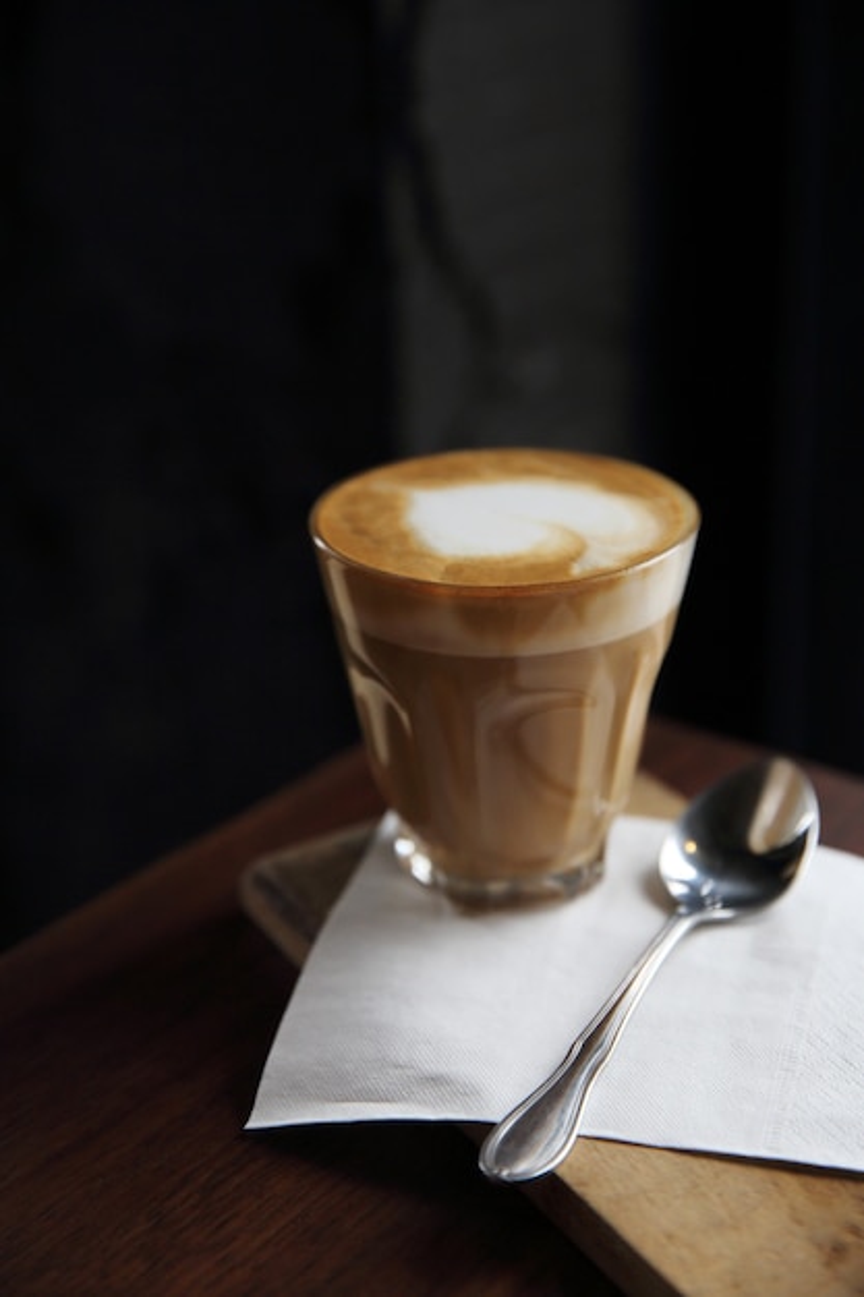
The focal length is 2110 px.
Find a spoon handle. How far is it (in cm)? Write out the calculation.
Pixel: (572, 1078)
Edges: (500, 1179), (688, 912)
Size in pixels = √((688 − 500)² + (1179 − 912)²) = 327 px
Real size ≈ 6.1 cm
Depth = focal length × real size / size in pixels = 2110 × 6.1 / 327 = 39.4 cm
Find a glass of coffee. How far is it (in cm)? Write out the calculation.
Pixel: (506, 653)
Edges: (498, 902), (506, 450)
Size in pixels = √((506 − 498)² + (902 − 450)²) = 452 px
Real size ≈ 9.6 cm
Depth = focal length × real size / size in pixels = 2110 × 9.6 / 452 = 44.8 cm
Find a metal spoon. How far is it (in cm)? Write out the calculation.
Pixel: (701, 887)
Edges: (498, 1177), (796, 767)
Size in pixels = √((796 − 498)² + (1177 − 767)²) = 507 px
Real size ≈ 11.0 cm
Depth = focal length × real size / size in pixels = 2110 × 11.0 / 507 = 45.8 cm
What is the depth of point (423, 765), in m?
0.454
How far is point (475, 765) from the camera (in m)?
0.447
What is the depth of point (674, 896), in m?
0.452
